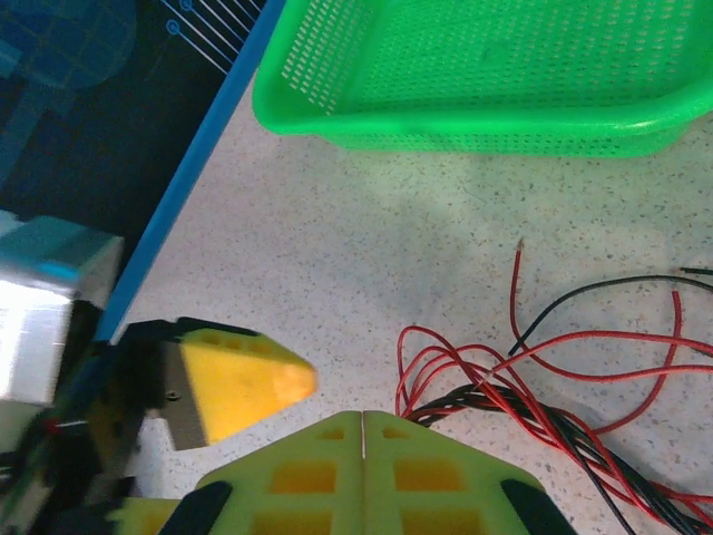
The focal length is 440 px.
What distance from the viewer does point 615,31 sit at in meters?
0.332

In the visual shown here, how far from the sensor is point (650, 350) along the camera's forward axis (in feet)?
0.858

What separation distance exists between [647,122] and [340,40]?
33.3cm

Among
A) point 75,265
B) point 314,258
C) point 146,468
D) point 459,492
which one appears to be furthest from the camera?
point 146,468

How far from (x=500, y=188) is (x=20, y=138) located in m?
0.539

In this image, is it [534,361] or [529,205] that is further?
[529,205]

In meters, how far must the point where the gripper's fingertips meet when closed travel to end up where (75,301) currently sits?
0.085

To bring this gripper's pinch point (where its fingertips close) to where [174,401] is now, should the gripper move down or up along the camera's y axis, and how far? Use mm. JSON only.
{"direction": "down", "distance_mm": 24}

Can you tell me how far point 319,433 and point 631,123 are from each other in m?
0.223

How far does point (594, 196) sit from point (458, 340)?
14.1cm

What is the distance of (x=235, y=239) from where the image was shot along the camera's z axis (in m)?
0.507

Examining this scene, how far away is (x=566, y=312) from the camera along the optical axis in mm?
293

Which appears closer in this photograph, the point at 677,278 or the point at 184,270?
the point at 677,278

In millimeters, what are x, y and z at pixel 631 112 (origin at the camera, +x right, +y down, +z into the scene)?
(136, -80, 216)

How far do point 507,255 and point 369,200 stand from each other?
14.7 centimetres

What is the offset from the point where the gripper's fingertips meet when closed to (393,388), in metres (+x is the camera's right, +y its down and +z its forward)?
(0.027, 0.057, 0.251)

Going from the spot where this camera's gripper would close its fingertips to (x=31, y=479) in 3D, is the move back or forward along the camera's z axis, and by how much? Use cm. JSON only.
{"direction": "forward", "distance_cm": 3.3}

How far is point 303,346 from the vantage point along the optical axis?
1.328ft

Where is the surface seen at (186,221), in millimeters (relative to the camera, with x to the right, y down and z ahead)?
(-227, -67, 575)

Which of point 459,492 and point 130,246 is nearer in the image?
point 459,492

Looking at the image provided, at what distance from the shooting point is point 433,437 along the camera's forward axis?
0.077 meters

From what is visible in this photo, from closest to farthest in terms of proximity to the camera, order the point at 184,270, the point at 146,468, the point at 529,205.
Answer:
1. the point at 529,205
2. the point at 146,468
3. the point at 184,270

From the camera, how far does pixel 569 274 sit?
0.984ft

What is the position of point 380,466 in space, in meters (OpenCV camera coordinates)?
(0.003, 0.030, 0.068)

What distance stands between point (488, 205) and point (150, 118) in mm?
493

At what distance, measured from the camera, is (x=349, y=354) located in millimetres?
375

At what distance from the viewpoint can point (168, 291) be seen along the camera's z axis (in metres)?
0.546
